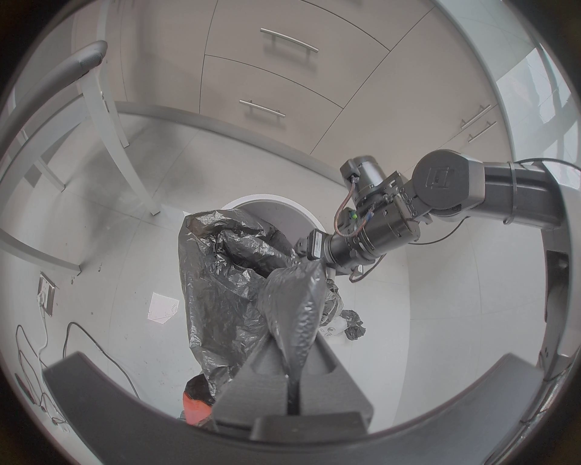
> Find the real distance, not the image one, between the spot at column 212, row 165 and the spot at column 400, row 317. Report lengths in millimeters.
1107 mm
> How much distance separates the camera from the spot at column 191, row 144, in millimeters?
497 mm
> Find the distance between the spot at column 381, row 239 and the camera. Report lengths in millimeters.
176 mm
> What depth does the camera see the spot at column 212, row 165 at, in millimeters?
508 mm
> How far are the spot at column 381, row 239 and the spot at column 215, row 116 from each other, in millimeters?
649 mm
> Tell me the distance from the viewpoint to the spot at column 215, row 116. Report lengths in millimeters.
460 mm
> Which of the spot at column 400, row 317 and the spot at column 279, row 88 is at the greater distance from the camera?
the spot at column 400, row 317
